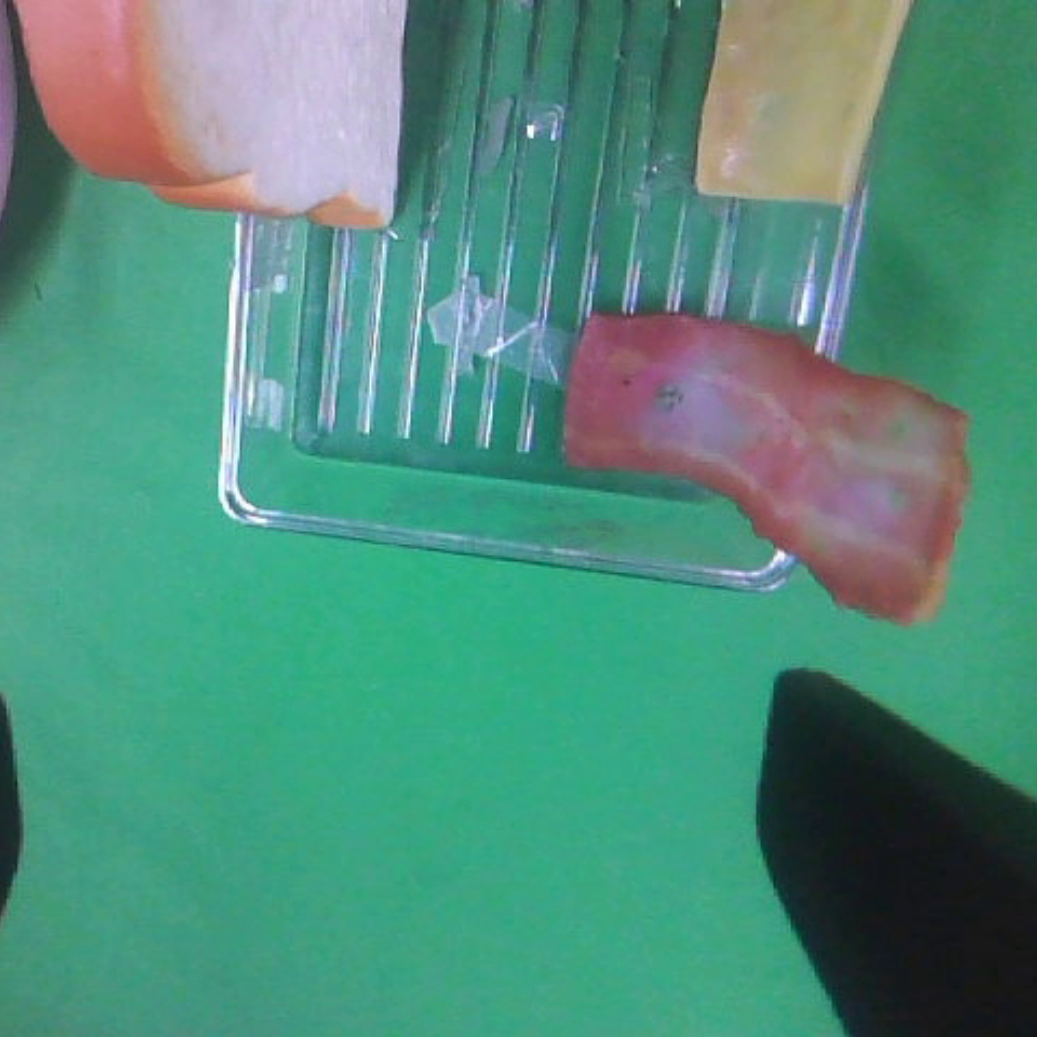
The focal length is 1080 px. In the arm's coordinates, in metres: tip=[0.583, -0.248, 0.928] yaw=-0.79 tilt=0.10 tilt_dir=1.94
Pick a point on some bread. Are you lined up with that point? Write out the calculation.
Bread: pixel (253, 106)
Spot straight below the gripper: (423, 382)
Error right in the picture ≈ -0.029 m
Error up in the picture ≈ 0.069 m
Picture right, in the arm's axes = (cos(yaw), sin(yaw)) = (cos(-0.79), sin(-0.79)) = (0.704, -0.710)
Picture up, in the arm's axes = (-sin(yaw), cos(yaw)) = (0.710, 0.704)
Move = error right × picture right + error up × picture up = -0.029 × (0.704, -0.710) + 0.069 × (0.710, 0.704) = (0.029, 0.069) m
Goal = tip + move = (0.583, -0.248) + (0.029, 0.069) = (0.612, -0.179) m
Length of the move = √(0.029² + 0.069²) = 0.075 m
Lined up (within 0.02 m)? 0.075 ≥ 0.02, so no
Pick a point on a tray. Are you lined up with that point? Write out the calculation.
Tray: pixel (398, 357)
Spot straight below the gripper: (423, 382)
Error right in the picture ≈ -0.007 m
Error up in the picture ≈ 0.007 m
Picture right, in the arm's axes = (cos(yaw), sin(yaw)) = (cos(-0.79), sin(-0.79)) = (0.704, -0.710)
Picture up, in the arm's axes = (-sin(yaw), cos(yaw)) = (0.710, 0.704)
Move = error right × picture right + error up × picture up = -0.007 × (0.704, -0.710) + 0.007 × (0.710, 0.704) = (0.000, 0.010) m
Goal = tip + move = (0.583, -0.248) + (0.000, 0.010) = (0.583, -0.238) m
Length of the move = √(0.000² + 0.010²) = 0.010 m
Lined up (within 0.02 m)? 0.010 < 0.02, so yes
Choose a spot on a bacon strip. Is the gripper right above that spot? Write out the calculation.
Bacon strip: pixel (843, 463)
Spot straight below the gripper: (423, 382)
Error right in the picture ≈ 0.087 m
Error up in the picture ≈ 0.003 m
Picture right, in the arm's axes = (cos(yaw), sin(yaw)) = (cos(-0.79), sin(-0.79)) = (0.704, -0.710)
Picture up, in the arm's axes = (-sin(yaw), cos(yaw)) = (0.710, 0.704)
Move = error right × picture right + error up × picture up = 0.087 × (0.704, -0.710) + 0.003 × (0.710, 0.704) = (0.063, -0.060) m
Goal = tip + move = (0.583, -0.248) + (0.063, -0.060) = (0.646, -0.308) m
Length of the move = √(0.063² + (-0.060)²) = 0.087 m
Lined up (within 0.02 m)? 0.087 ≥ 0.02, so no
